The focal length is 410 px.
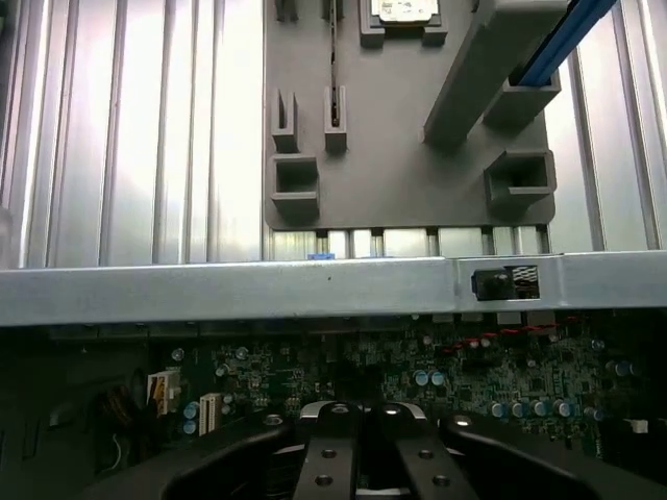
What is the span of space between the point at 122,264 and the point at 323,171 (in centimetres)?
16.3

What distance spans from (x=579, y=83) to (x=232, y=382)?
342 mm

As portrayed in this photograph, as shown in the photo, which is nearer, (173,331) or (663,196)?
(173,331)

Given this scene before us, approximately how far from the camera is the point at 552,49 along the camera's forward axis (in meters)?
0.247

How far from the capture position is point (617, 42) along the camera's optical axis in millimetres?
326

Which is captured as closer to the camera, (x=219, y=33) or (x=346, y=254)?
(x=346, y=254)

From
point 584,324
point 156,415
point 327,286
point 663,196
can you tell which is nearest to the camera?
point 327,286

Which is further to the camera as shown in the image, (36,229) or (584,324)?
(36,229)

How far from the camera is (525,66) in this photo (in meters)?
0.267

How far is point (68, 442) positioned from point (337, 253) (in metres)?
0.189

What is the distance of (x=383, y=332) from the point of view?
267 millimetres

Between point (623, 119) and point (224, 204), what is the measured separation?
31.3 centimetres

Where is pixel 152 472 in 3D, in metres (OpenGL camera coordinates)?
(-0.035, -0.042, -0.079)

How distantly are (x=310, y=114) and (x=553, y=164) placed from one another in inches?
6.87

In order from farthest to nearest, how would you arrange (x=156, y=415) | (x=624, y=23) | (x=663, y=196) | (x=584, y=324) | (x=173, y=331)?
(x=624, y=23)
(x=663, y=196)
(x=584, y=324)
(x=156, y=415)
(x=173, y=331)

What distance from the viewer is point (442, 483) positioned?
7.7 cm

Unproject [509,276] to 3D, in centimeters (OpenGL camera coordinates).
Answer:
(5.2, -0.6, -12.1)

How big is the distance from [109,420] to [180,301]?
118 millimetres

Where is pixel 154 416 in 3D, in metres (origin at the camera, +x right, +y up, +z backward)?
(-0.096, -0.087, -0.220)

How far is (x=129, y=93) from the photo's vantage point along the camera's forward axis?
1.076 feet

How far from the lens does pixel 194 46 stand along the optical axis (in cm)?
33.5

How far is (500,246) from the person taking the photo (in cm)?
29.6

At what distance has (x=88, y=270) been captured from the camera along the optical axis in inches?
4.88
